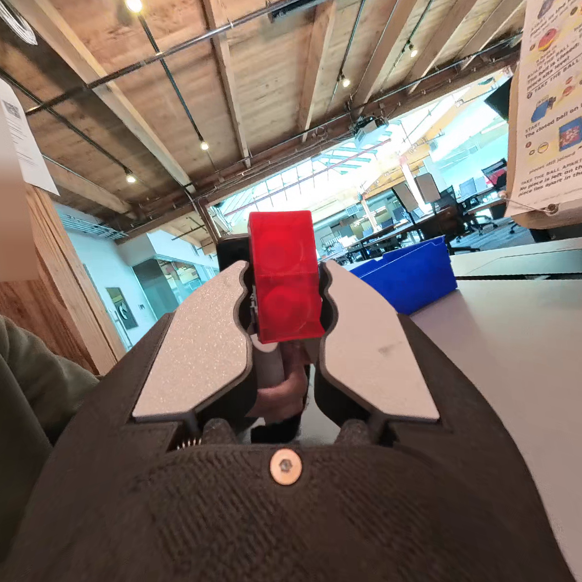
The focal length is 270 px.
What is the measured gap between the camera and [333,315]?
0.10 metres

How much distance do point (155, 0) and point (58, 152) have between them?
2177 millimetres

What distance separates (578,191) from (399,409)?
338 mm

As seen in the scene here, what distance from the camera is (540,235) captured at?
1.99 metres

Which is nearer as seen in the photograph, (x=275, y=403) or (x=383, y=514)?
(x=383, y=514)

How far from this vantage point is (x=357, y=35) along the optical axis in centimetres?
362.1

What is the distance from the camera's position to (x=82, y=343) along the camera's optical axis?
0.75 metres

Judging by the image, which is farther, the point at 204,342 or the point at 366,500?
the point at 204,342

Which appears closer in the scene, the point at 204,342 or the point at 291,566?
the point at 291,566

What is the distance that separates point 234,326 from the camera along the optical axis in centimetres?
8.7

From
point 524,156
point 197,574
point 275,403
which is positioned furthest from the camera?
point 524,156

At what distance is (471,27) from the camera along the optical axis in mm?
4628

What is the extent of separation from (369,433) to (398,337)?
0.03 meters

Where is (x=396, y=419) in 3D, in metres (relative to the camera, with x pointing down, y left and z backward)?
(0.030, -0.024, -0.064)

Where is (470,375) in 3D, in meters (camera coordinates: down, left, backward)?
(0.080, -0.171, -0.262)

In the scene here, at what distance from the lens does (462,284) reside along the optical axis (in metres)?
0.52

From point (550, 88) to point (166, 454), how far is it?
0.47 metres

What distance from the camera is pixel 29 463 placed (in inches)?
11.26

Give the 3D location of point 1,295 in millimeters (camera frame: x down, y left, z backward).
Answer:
(11, 799, -722)

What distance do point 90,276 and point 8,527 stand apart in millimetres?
4818

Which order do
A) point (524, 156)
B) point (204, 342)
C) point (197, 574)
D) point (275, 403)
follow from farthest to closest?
point (524, 156) → point (275, 403) → point (204, 342) → point (197, 574)

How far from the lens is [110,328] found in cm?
89.0

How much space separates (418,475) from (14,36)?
3537 millimetres
